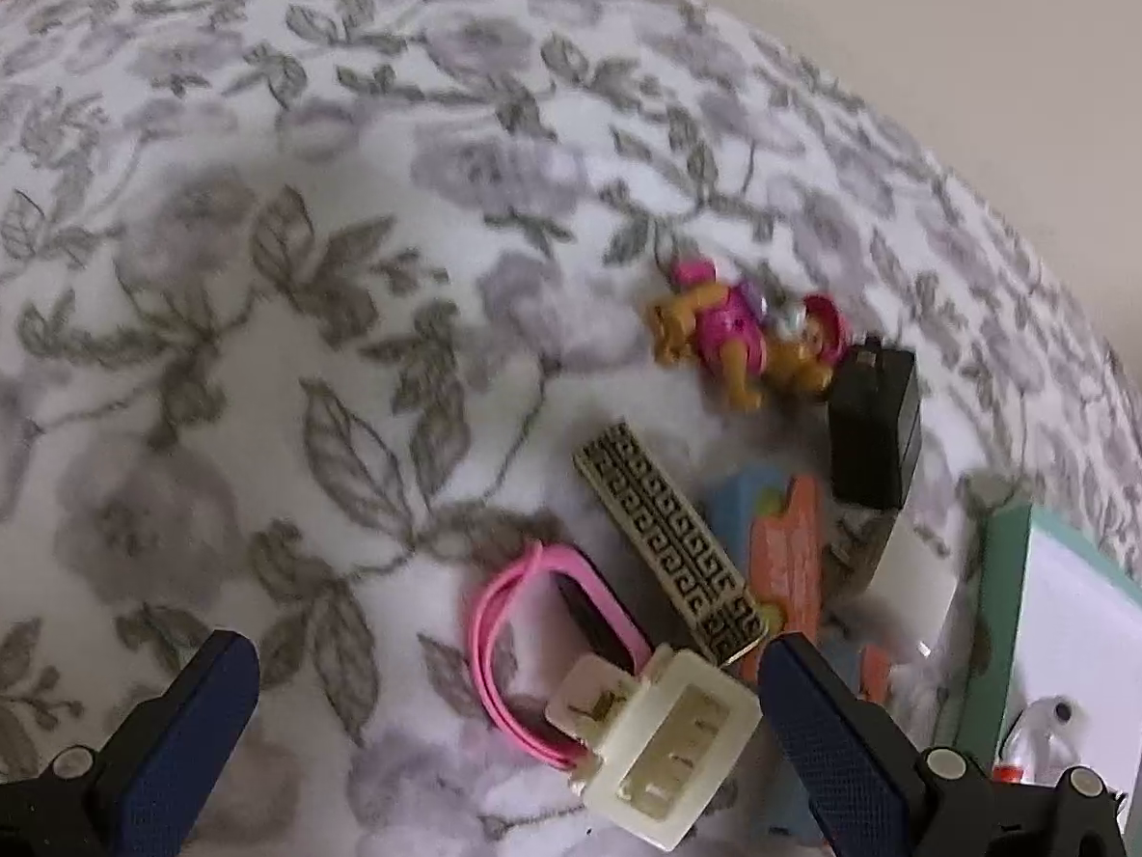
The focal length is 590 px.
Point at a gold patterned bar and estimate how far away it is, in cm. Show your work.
Position in the image: (666, 542)
Edges: (645, 564), (706, 523)
Apparent span = √((706 − 645)² + (564 − 523)²) = 73 px
Real span ≈ 2.1 cm
Depth = focal length × real span ÷ apparent span = 590 × 2.1 ÷ 73 = 17.0 cm
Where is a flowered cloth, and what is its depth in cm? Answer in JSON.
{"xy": [122, 404], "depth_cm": 17.2}
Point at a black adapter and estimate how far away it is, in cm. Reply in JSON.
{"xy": [874, 424], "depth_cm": 16.5}
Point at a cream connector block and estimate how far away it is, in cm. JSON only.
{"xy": [666, 757], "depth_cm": 14.1}
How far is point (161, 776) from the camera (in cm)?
6.7
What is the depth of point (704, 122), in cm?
26.1
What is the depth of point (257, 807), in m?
0.14
